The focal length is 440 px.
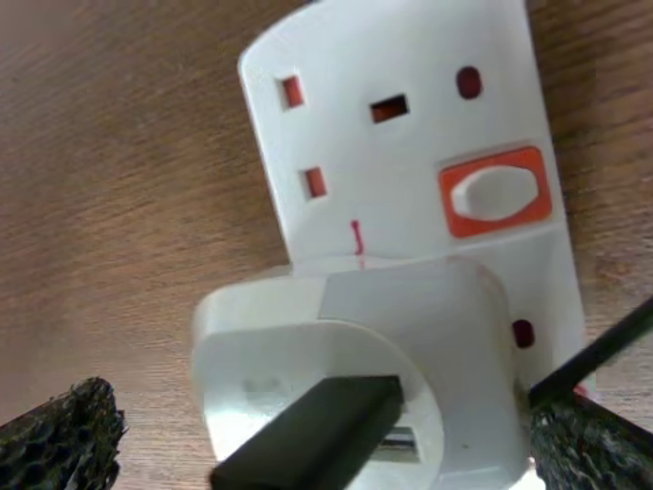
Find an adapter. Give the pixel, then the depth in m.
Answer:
[335, 368], 0.075 m

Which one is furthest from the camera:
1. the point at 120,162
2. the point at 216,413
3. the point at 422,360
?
the point at 120,162

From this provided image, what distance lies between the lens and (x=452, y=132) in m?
0.092

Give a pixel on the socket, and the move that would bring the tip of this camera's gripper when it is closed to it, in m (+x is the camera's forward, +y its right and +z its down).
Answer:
(403, 150), offset (0.001, 0.016, -0.055)

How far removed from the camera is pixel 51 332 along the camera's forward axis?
210 mm

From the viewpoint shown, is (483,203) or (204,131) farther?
(204,131)

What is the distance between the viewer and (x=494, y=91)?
0.089 m

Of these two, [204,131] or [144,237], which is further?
[144,237]

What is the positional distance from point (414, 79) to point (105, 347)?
17.4 cm

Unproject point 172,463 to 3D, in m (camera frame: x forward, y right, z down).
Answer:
(0.192, -0.067, 0.095)

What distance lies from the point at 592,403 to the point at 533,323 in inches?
0.73

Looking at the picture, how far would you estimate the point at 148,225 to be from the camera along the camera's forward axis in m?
0.169

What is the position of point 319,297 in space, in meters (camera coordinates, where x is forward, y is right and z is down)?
(0.078, -0.001, 0.009)

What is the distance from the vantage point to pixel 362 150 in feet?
0.327

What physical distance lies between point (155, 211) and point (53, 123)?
0.062m

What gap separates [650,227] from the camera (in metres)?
0.103

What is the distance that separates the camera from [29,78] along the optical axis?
0.593ft

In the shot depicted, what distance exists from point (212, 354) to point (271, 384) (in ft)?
0.047

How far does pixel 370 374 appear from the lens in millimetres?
73
